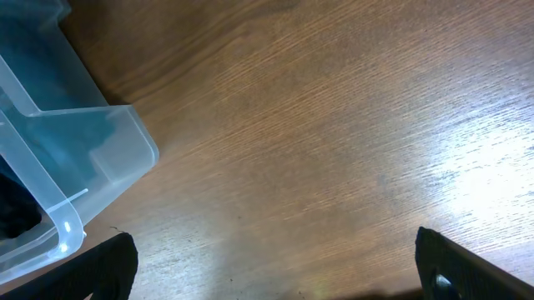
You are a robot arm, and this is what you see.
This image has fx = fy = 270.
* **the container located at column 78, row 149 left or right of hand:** Left
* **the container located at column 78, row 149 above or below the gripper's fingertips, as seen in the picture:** Above
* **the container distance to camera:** 0.241 meters
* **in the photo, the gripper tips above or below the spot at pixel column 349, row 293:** Above
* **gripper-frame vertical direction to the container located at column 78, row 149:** Down
